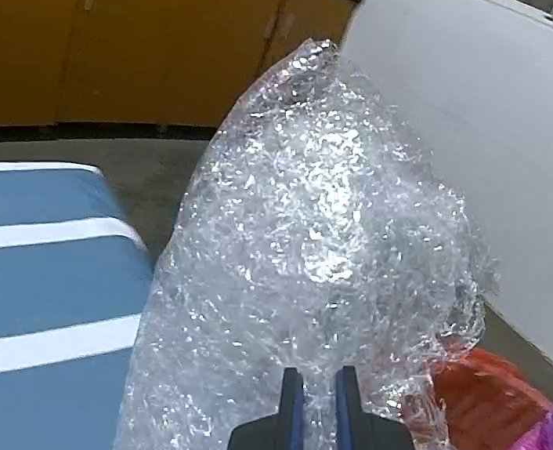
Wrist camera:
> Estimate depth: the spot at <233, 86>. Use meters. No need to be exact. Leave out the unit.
1.9
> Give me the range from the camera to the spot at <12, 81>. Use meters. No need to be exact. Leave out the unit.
1.4
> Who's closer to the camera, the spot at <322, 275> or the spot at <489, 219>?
spot at <322, 275>
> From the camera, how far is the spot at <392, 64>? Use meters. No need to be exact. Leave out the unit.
1.8
